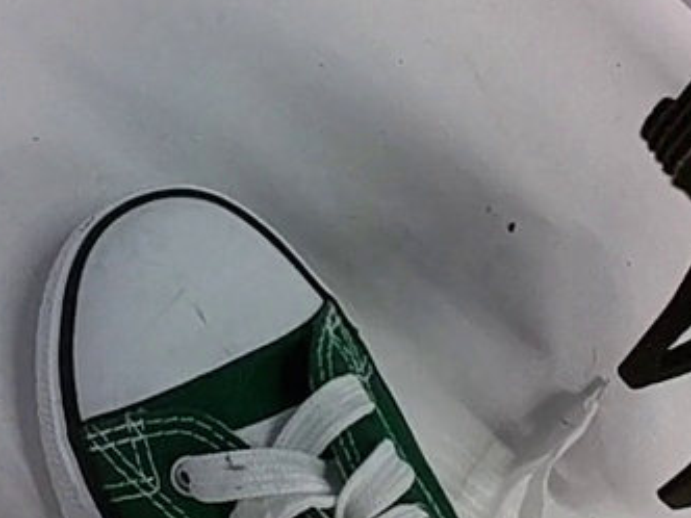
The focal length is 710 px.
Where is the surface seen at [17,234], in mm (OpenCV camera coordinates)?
(-98, -7, 196)

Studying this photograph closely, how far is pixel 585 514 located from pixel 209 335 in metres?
0.160

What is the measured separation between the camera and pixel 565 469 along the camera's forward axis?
0.242 meters

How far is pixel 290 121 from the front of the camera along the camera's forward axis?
0.860ft

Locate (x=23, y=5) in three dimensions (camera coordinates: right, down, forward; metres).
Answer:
(-0.120, -0.096, 0.236)

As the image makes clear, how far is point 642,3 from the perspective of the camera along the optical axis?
461 mm

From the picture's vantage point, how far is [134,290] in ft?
0.532

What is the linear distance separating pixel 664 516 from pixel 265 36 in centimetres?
25.3

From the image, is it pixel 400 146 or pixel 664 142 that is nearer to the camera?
pixel 664 142

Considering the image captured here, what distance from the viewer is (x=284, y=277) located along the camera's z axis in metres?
0.181

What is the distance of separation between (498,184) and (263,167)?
0.105 meters

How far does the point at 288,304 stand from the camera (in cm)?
17.6

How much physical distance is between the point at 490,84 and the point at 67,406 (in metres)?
0.249

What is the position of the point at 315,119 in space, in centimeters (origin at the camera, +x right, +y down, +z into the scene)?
(-1.1, -5.3, 26.8)

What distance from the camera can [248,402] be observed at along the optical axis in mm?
159

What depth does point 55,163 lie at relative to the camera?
21.3 cm

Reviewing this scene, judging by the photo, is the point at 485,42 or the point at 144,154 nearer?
the point at 144,154

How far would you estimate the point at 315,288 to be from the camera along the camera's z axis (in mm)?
189

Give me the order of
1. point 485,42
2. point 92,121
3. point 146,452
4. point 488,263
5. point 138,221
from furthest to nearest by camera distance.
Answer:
point 485,42 → point 488,263 → point 92,121 → point 138,221 → point 146,452

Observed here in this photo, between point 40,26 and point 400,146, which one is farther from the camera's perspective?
point 400,146

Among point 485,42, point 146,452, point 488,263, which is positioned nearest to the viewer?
point 146,452

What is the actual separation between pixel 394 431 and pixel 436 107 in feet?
0.555

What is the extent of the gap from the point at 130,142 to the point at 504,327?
15.0cm
